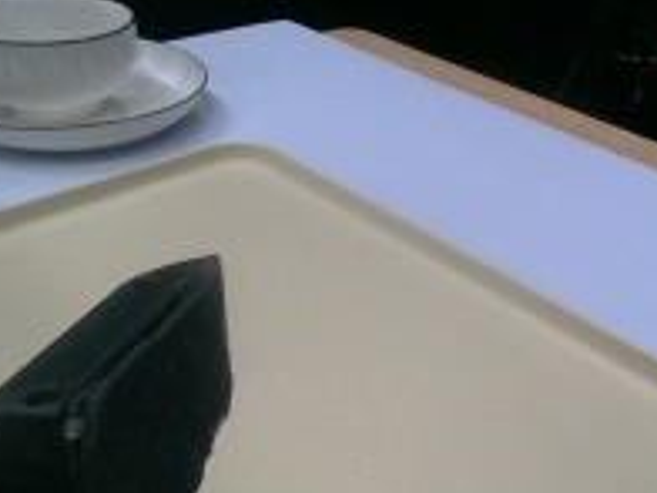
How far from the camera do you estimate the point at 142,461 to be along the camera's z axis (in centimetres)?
7.8

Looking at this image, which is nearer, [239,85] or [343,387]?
[343,387]

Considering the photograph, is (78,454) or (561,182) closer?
(78,454)

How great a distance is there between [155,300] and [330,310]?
0.906 ft

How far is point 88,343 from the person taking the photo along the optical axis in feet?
0.260

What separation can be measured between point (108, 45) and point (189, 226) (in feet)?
0.479

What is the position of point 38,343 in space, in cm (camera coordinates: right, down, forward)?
(-12.5, 4.3, 34.0)

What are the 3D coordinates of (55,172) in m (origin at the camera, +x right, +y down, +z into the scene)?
(-0.164, -0.045, 0.477)

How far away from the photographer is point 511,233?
429 mm

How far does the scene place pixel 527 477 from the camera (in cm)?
27.2

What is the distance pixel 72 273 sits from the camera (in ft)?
1.261

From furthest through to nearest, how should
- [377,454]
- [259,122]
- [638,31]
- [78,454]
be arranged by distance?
[638,31]
[259,122]
[377,454]
[78,454]

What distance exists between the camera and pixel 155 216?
431 mm

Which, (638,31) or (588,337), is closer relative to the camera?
(588,337)

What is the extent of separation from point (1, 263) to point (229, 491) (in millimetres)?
190

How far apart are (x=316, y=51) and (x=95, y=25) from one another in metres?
0.215

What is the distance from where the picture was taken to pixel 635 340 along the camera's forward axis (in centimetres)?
34.5

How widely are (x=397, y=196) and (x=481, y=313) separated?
12.8 cm

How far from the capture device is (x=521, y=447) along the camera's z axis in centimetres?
28.5

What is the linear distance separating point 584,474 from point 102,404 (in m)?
0.247

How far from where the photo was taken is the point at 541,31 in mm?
1640

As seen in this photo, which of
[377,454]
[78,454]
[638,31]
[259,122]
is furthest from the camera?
[638,31]

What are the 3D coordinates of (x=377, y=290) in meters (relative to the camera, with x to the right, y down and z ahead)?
(0.026, 0.023, 0.376)
